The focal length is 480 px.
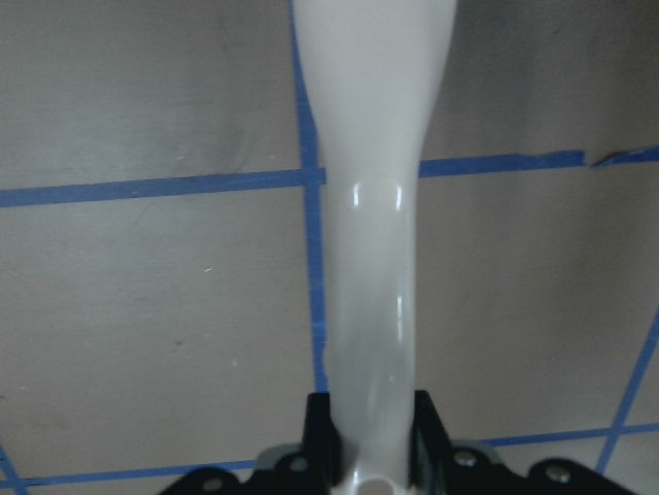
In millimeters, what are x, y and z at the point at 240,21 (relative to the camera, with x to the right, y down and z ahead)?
(-42, -105, 220)

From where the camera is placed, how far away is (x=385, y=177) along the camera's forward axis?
11.9 centimetres

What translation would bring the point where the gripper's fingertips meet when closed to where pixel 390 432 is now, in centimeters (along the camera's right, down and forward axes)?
(0.4, -0.8, -3.0)

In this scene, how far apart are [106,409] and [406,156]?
0.316 metres

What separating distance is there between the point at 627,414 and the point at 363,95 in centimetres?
39.0

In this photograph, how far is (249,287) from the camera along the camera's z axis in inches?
11.64

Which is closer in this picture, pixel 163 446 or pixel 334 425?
pixel 334 425

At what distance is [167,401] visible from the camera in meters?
0.340

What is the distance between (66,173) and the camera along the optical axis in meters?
0.252

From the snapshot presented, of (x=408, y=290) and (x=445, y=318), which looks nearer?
(x=408, y=290)

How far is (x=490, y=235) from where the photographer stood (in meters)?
0.288

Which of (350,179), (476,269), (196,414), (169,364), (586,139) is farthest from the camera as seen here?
(196,414)

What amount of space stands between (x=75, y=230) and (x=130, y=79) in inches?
3.68

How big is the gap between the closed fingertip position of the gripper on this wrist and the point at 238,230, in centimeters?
14.9

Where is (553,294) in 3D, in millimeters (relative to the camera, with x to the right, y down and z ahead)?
(147, 30, 314)

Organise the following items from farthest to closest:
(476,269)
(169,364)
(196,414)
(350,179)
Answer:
(196,414), (169,364), (476,269), (350,179)

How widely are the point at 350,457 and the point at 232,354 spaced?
204 millimetres

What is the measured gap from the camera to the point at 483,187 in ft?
0.891

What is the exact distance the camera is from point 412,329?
0.130 metres

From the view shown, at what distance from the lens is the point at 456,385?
351 millimetres

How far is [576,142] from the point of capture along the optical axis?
26.2cm

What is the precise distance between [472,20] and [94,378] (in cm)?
31.7

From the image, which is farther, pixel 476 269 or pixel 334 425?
pixel 476 269

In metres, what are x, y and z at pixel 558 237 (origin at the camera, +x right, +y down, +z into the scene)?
(0.139, -0.007, 0.292)

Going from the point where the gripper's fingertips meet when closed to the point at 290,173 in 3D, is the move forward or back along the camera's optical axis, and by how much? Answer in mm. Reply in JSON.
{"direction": "forward", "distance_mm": 100}

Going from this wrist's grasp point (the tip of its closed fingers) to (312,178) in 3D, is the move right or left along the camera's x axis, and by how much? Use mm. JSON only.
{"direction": "left", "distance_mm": 22}

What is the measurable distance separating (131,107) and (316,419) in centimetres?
18.2
